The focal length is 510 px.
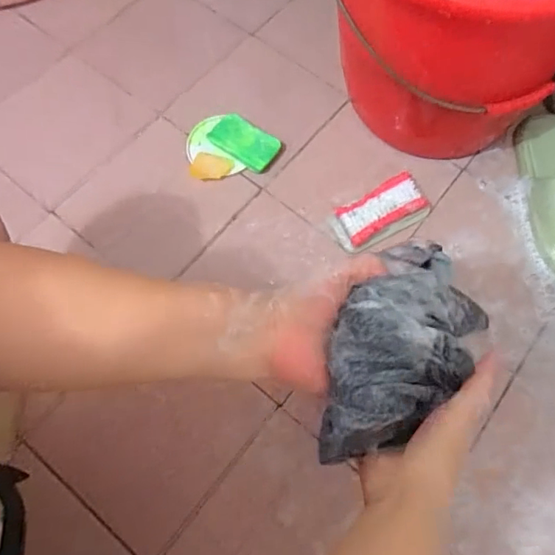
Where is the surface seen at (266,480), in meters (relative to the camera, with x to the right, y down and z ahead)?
(-0.008, 0.221, 0.601)

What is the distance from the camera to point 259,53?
763 mm

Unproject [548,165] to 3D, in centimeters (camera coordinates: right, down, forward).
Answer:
(37.7, -15.4, 65.1)

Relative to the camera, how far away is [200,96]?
2.481 feet

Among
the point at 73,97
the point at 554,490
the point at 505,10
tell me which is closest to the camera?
the point at 505,10

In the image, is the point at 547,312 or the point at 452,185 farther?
the point at 452,185

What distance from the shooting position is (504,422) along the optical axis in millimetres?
585

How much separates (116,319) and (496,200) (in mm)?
536

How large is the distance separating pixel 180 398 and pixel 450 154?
1.545ft

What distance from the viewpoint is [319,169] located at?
0.713 meters

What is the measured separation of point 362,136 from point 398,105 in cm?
9.8

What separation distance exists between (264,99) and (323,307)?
0.475 metres

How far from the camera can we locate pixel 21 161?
0.735 m

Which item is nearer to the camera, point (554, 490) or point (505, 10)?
point (505, 10)

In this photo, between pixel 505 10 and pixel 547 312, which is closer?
pixel 505 10

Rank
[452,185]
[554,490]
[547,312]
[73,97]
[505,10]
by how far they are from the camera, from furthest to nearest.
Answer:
[73,97], [452,185], [547,312], [554,490], [505,10]

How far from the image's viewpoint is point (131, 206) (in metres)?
0.708

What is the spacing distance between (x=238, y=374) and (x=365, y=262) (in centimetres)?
11.8

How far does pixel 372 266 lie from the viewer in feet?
1.204

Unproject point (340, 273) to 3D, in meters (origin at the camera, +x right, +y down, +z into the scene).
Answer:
(0.047, -0.004, 0.370)

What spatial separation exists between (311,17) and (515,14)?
54.2 cm

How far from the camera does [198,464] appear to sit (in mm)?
618

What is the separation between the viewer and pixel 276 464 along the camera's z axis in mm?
603
